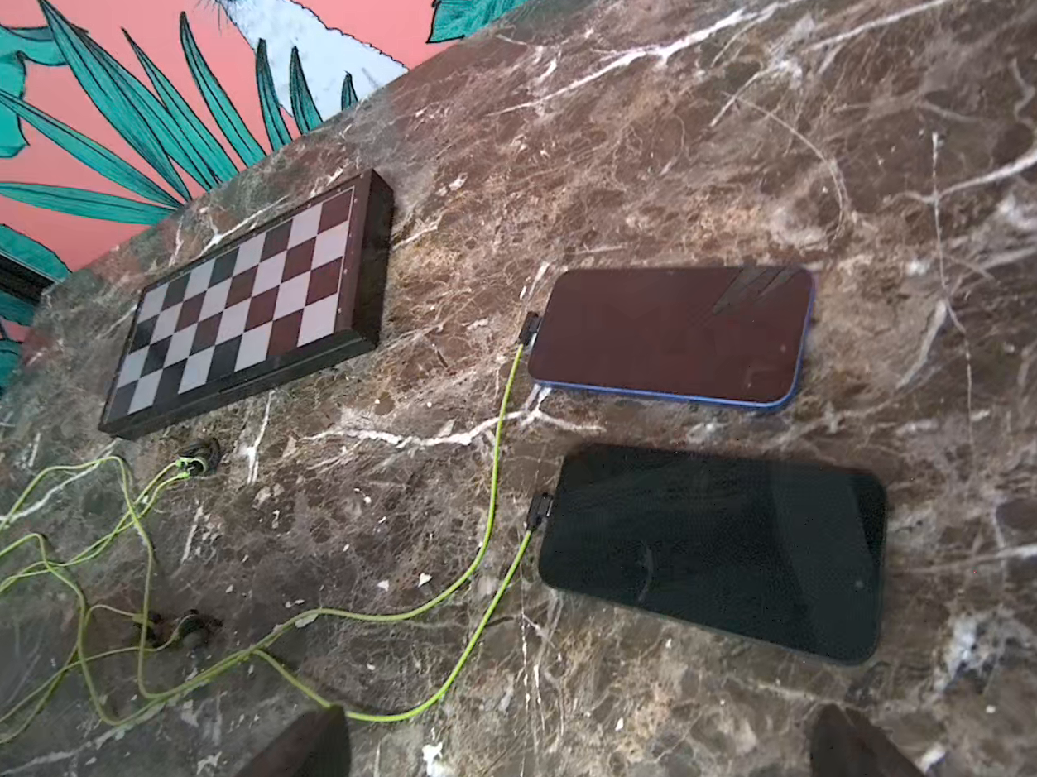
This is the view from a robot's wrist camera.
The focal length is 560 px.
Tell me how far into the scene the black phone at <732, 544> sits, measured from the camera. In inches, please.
~9.3 inches.
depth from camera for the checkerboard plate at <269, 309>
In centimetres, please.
~41.9 centimetres.
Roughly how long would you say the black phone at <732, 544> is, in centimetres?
~14.5 centimetres.
